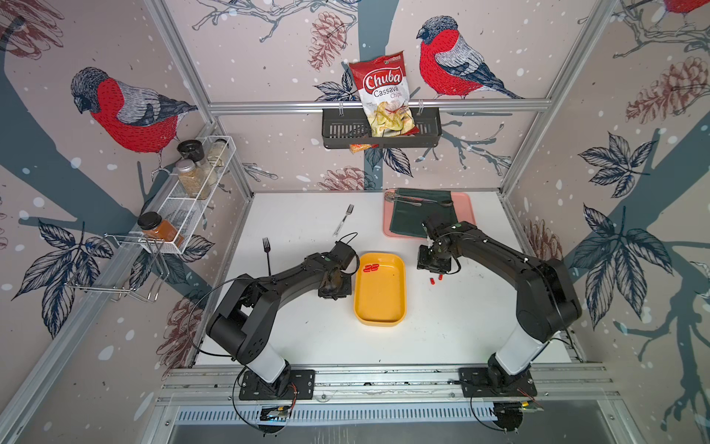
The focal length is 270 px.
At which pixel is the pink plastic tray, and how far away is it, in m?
(463, 203), 1.179 m
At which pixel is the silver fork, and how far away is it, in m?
(350, 210), 1.158 m
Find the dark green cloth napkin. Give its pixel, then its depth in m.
(414, 221), 1.119 m
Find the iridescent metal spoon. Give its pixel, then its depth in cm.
(392, 197), 120.5 cm
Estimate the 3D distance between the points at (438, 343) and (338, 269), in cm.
41.9
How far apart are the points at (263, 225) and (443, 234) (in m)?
0.760
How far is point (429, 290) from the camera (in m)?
0.930
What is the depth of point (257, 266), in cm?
99.3
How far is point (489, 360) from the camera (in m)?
0.690
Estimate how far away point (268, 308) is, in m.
0.455
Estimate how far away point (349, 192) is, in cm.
124.8
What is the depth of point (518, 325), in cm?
52.1
